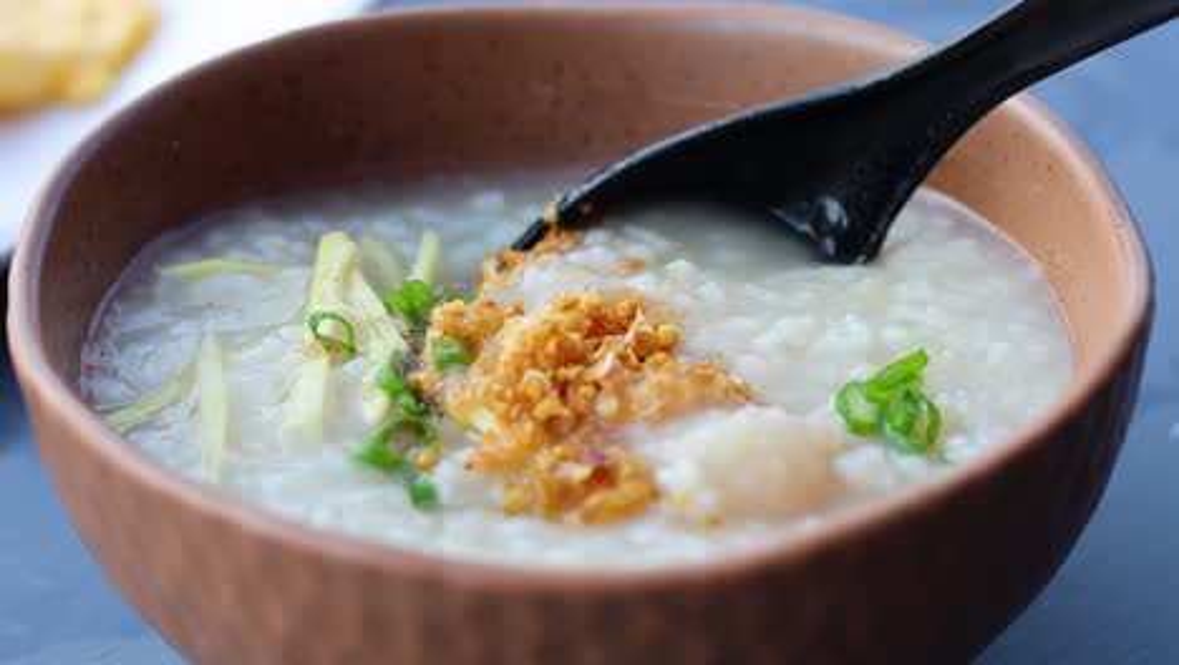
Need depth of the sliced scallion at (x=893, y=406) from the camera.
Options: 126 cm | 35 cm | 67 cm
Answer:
35 cm
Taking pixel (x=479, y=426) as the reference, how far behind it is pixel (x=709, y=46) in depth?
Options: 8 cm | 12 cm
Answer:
8 cm
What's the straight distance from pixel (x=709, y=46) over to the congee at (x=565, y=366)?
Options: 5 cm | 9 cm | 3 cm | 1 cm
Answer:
9 cm
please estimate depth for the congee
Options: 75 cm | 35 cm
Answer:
35 cm
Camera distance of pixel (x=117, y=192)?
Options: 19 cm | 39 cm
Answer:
39 cm
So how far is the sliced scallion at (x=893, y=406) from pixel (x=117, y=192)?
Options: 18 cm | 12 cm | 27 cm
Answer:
12 cm
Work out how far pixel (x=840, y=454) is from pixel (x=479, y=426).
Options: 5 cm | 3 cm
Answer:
5 cm
